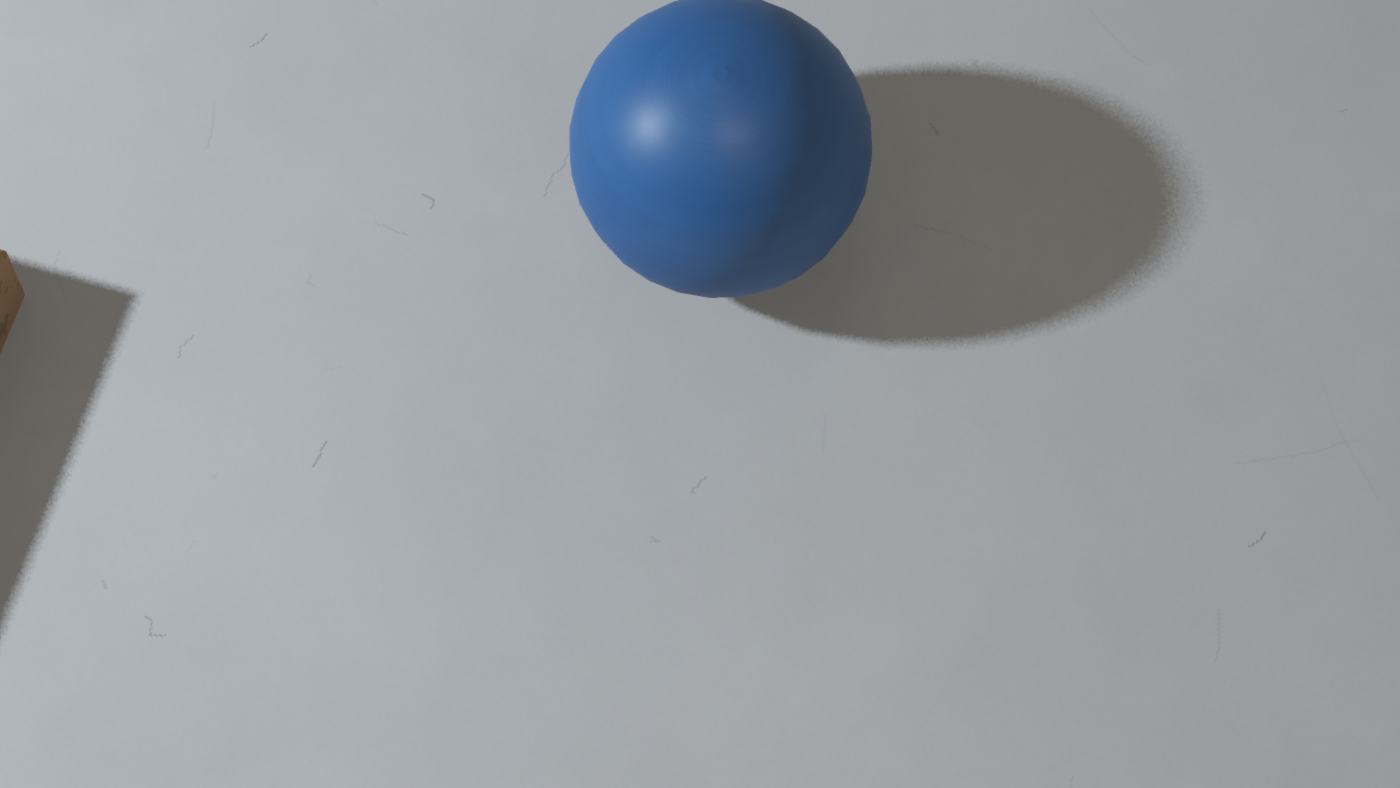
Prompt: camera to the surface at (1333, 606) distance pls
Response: 675 millimetres.

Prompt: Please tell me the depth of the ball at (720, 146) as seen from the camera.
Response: 653 millimetres.

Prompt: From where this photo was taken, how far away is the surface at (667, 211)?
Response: 659 millimetres.

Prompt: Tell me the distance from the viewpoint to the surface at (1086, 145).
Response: 713 millimetres.

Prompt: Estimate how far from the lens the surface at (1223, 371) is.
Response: 694 millimetres.

